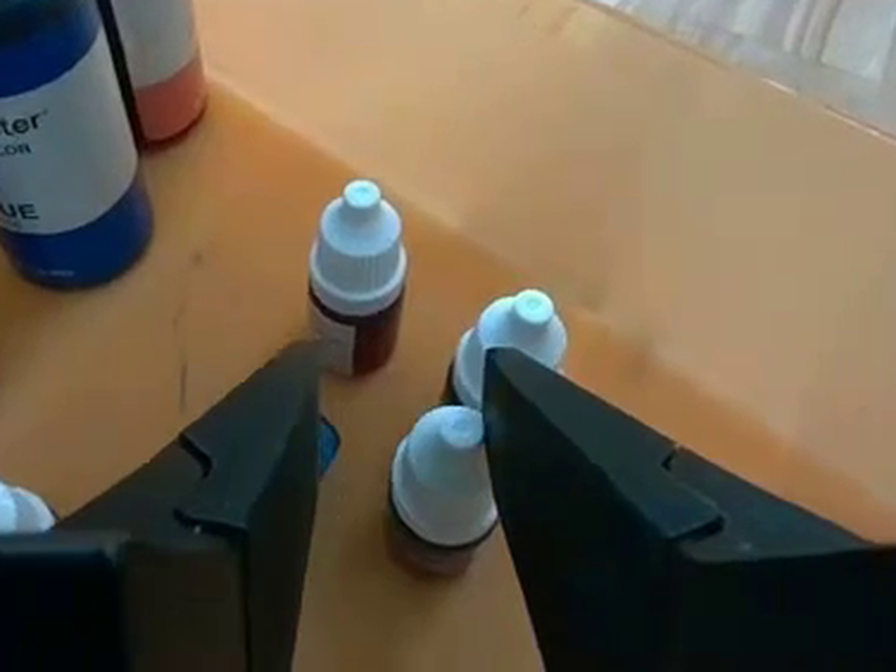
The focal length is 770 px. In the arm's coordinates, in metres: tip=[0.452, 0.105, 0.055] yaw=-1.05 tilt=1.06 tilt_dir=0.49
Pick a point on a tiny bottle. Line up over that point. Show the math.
Tiny bottle: at (440, 483)
Spot straight below the gripper: (406, 428)
Error right in the image ≈ 0.005 m
Error up in the image ≈ -0.009 m
Image right, in the arm's axes = (cos(yaw), sin(yaw)) = (cos(-1.05), sin(-1.05)) = (0.498, -0.867)
Image up, in the arm's axes = (-sin(yaw), cos(yaw)) = (0.867, 0.498)
Move = error right × image right + error up × image up = 0.005 × (0.498, -0.867) + (-0.009) × (0.867, 0.498) = (-0.005, -0.009) m
New position = tip + move = (0.452, 0.105) + (-0.005, -0.009) = (0.447, 0.096) m
Length of the move = √((-0.005)² + (-0.009)²) = 0.010 m
Lined up before the move (within 0.02 m)? 0.010 < 0.02, so yes
